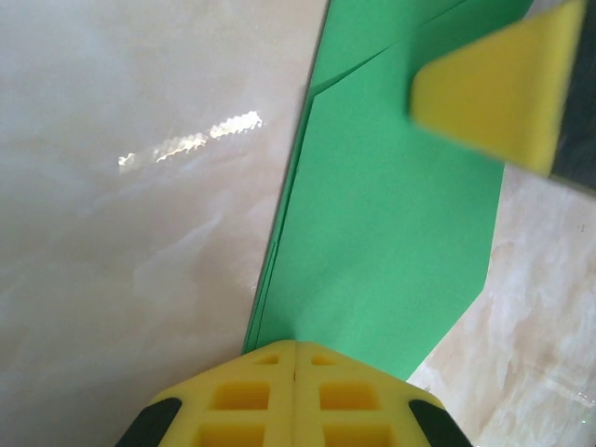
Q1. What direction, left or right, puts the gripper in line with the green paper sheet at x=377, y=260? Use a full sentence.
A1. Relative to the gripper, the green paper sheet at x=377, y=260 is on the right.

Q2. My camera shows the green paper sheet at x=377, y=260; should I move up or down in this frame to point straight at it? Use a full sentence.
A2. To line up on the green paper sheet at x=377, y=260, the camera view shows the gripper should go up.

